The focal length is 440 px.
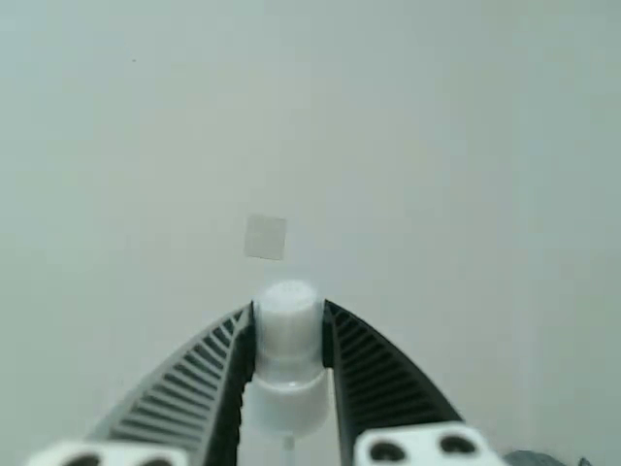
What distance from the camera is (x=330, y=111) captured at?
48.7 centimetres

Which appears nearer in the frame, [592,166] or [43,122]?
[43,122]

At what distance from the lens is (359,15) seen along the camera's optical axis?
0.492m

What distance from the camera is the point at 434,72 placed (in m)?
0.512

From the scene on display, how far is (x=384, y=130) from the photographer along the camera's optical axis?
501 mm

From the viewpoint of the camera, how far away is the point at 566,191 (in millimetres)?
550

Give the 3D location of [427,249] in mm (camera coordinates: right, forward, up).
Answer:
(140, 514, -16)

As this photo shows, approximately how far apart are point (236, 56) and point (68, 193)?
219 millimetres

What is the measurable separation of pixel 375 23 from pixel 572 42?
259mm

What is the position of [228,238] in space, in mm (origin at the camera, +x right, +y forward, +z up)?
(-85, 463, -3)

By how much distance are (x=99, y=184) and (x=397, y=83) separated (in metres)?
0.340

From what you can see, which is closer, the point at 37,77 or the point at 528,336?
the point at 37,77

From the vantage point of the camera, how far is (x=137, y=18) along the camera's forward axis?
0.443 meters

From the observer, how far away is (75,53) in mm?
432

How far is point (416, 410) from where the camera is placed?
8.5 centimetres

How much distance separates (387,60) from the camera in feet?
1.639

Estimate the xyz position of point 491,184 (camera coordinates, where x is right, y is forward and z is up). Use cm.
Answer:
(22.1, 53.0, 6.1)

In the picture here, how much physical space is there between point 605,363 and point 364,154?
0.420 meters

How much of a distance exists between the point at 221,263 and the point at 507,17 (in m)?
0.448

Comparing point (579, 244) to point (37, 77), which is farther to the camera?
point (579, 244)

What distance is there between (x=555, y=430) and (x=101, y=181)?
612 mm
